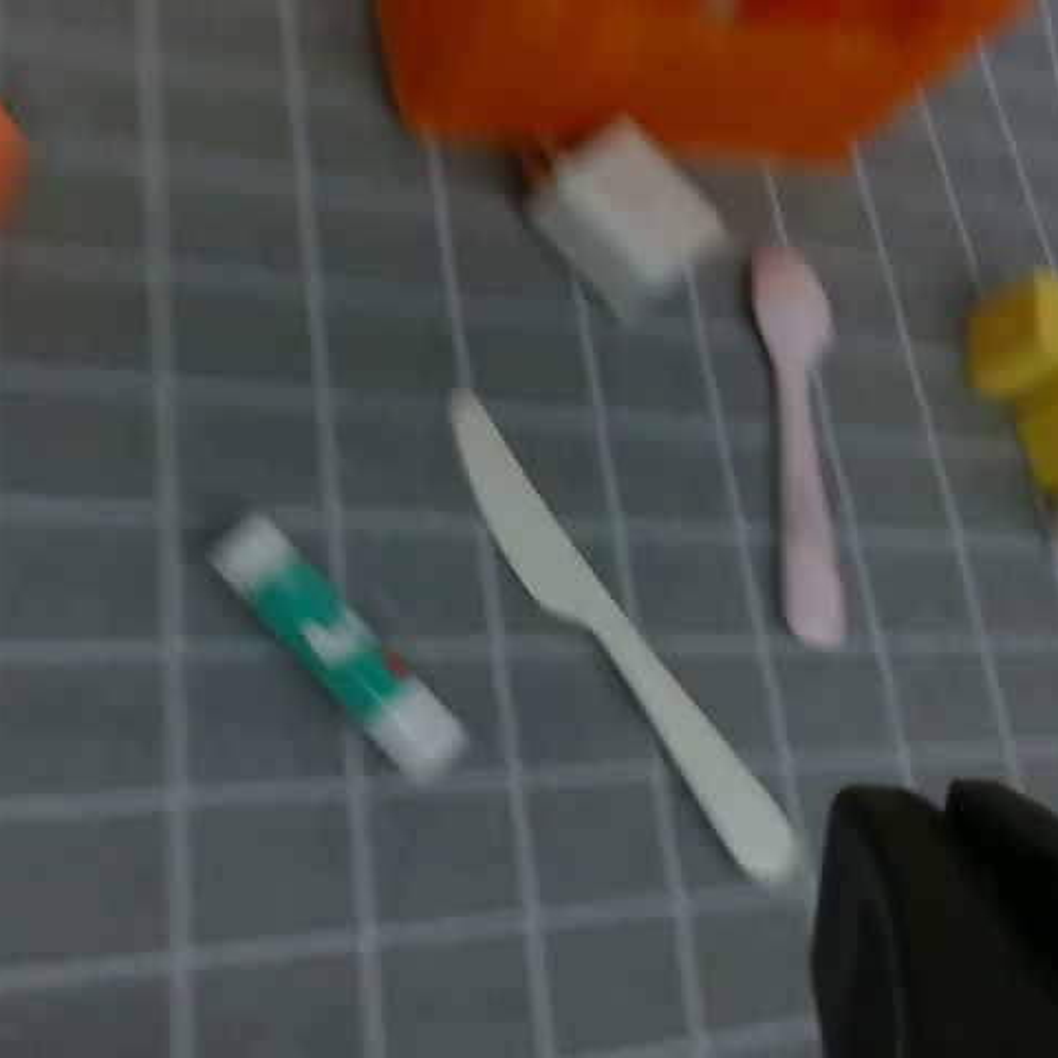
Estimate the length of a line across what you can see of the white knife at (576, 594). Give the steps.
True size ≈ 17.1 cm
Edge pixels: (454, 430), (786, 878)
Apparent size = sqrt((786 - 454)^2 + (878 - 430)^2) = 558 px
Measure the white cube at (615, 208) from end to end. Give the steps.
True size ≈ 5.6 cm
Edge pixels: (567, 157), (680, 277)
Apparent size = sqrt((680 - 567)^2 + (277 - 157)^2) = 165 px
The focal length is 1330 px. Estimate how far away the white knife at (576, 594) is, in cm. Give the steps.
Distance from the camera = focal length * true size / apparent size = 1330 * 17.1 / 558 = 40.8 cm
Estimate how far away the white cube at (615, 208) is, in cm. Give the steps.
Distance from the camera = focal length * true size / apparent size = 1330 * 5.6 / 165 = 45.1 cm
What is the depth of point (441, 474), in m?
0.412
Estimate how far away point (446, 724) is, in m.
0.367
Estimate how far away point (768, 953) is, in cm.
39.6
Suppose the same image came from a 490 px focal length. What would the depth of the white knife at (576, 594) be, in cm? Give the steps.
Distance from the camera = focal length * true size / apparent size = 490 * 17.1 / 558 = 15.0 cm
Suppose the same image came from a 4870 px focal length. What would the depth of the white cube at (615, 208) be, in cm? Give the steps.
Distance from the camera = focal length * true size / apparent size = 4870 * 5.6 / 165 = 165.3 cm
